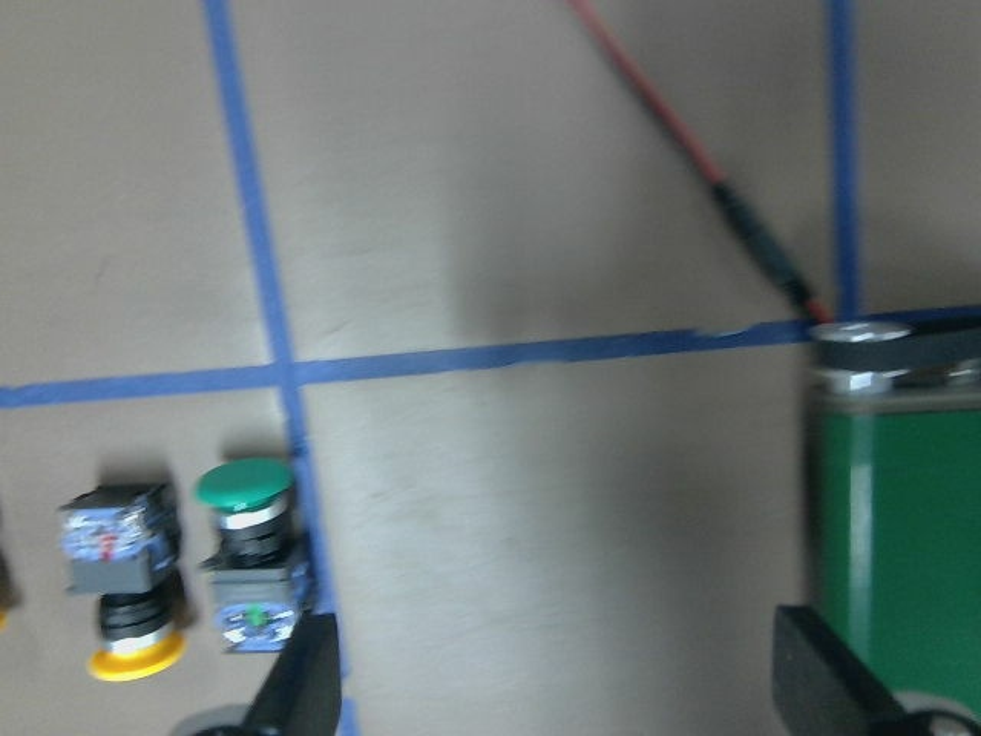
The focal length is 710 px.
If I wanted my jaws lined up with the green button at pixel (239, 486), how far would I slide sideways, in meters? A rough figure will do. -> Best guess: 0.12m to the left.
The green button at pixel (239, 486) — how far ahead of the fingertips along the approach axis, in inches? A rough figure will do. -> Estimated 5in.
